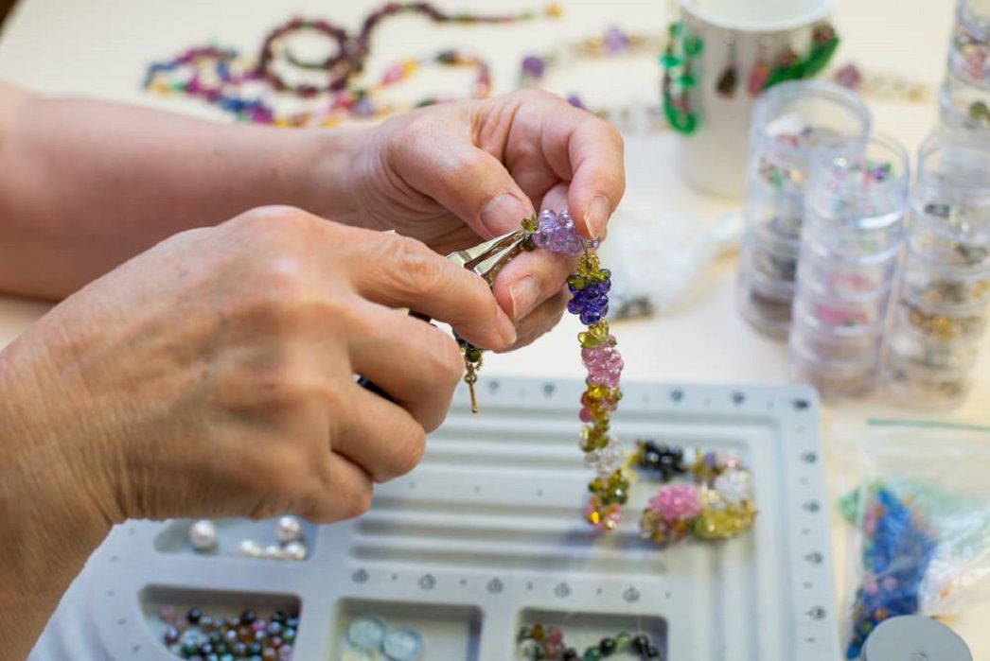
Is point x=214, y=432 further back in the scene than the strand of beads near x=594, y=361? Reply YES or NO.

NO

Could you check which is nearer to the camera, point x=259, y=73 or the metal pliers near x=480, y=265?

the metal pliers near x=480, y=265

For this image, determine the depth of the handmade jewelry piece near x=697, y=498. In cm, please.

about 68.5 centimetres

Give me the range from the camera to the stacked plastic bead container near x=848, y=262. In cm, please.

about 73.6 centimetres

